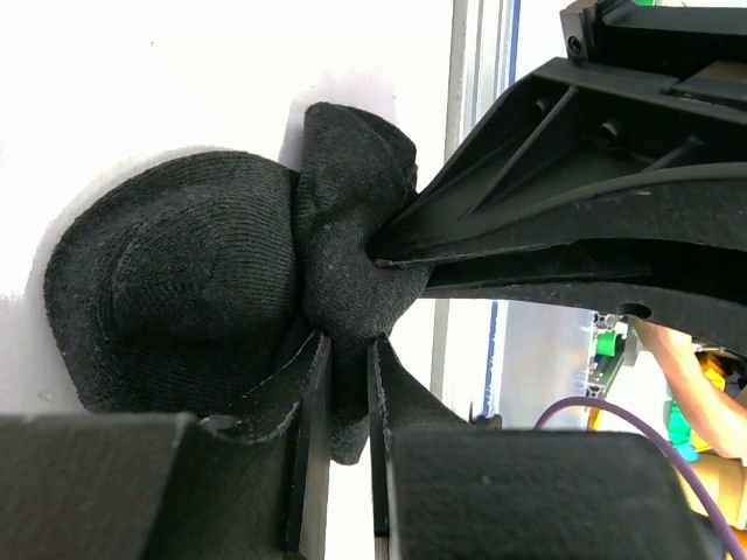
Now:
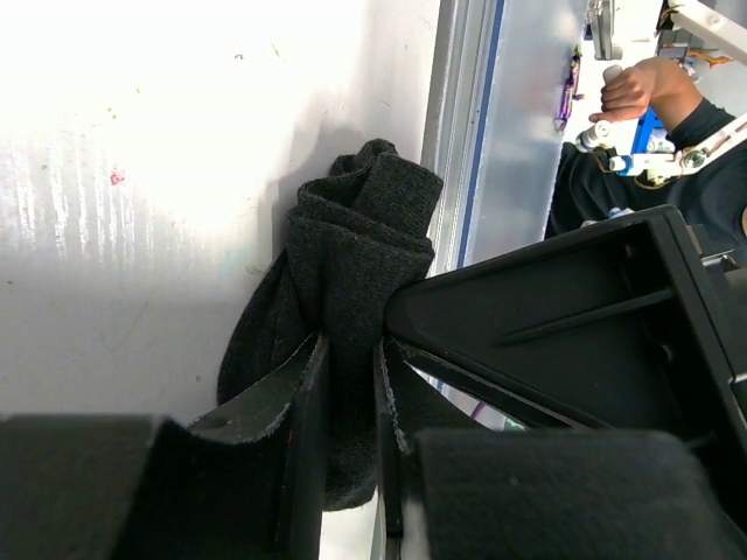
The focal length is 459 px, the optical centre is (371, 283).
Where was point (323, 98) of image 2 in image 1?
[343, 39]
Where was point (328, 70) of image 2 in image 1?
[346, 16]
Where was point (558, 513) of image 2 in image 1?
on the gripper
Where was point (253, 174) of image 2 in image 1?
[279, 81]
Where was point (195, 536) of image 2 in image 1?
on the gripper
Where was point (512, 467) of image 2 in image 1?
on the gripper
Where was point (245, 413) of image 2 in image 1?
on the gripper
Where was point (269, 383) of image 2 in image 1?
on the gripper
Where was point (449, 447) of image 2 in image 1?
on the gripper
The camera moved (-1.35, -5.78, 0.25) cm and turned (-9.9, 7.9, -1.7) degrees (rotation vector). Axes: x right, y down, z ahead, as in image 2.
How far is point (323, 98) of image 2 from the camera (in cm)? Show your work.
Match in image 1: (343, 39)
Lens distortion: small
Corrected for the turn = (343, 39) rotated by (9.9, -7.9, 1.7) degrees = (281, -82)
Disparity in y = -82 - 98 = -180 px
Pixels from centre = -82 - 283 = -365 px
Depth = (focal length * move down - pixels from centre * move ahead) / disparity = (459 * (-5.78) - (-365) * 0.25) / (-180) = (-2653.02 - (-91.25)) / (-180) = -2561.77 / (-180) = 14.2 cm
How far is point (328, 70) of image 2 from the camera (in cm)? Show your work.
Match in image 1: (346, 16)
Lens distortion: small
Corrected for the turn = (346, 16) rotated by (9.9, -7.9, 1.7) degrees = (284, -111)
Disparity in y = -111 - 70 = -181 px
Pixels from centre = -111 - 283 = -394 px
Depth = (focal length * move down - pixels from centre * move ahead) / disparity = (459 * (-5.78) - (-394) * 0.25) / (-181) = (-2653.02 - (-98.5)) / (-181) = -2554.52 / (-181) = 14.1 cm
